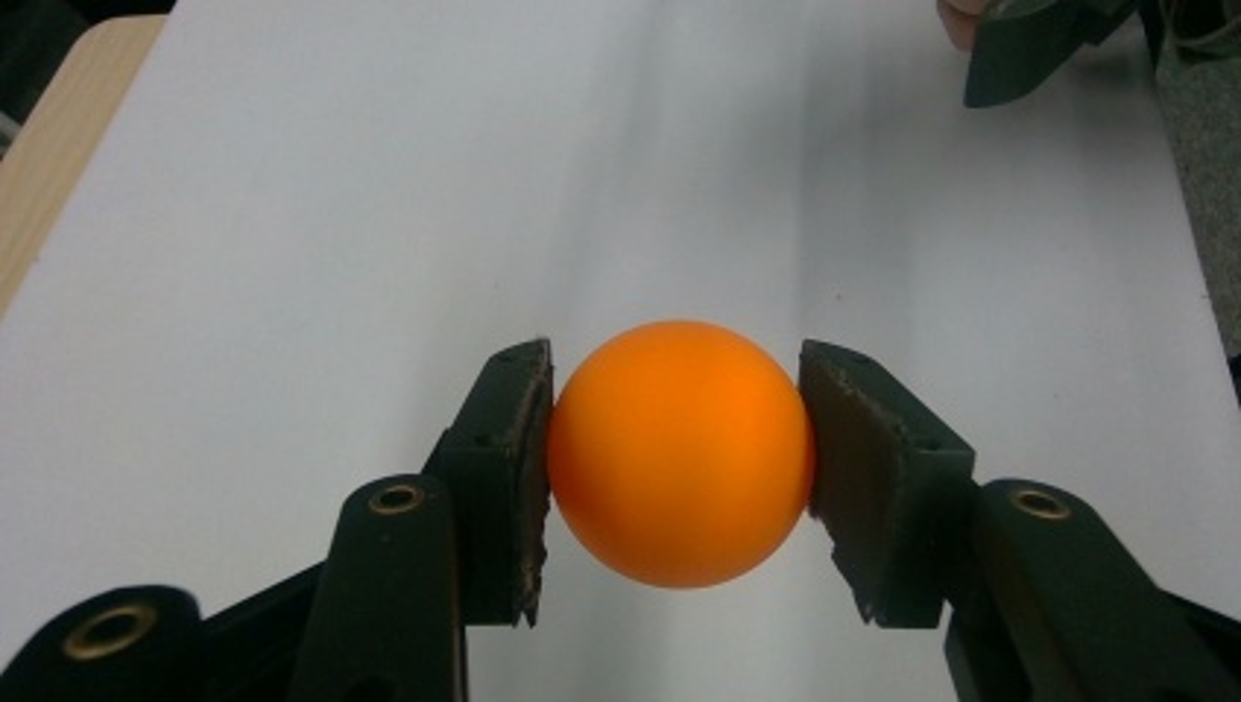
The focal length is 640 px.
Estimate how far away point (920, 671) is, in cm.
18.4
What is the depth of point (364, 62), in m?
0.329
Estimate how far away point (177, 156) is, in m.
0.325
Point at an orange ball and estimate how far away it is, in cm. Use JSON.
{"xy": [677, 434], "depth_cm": 7.2}
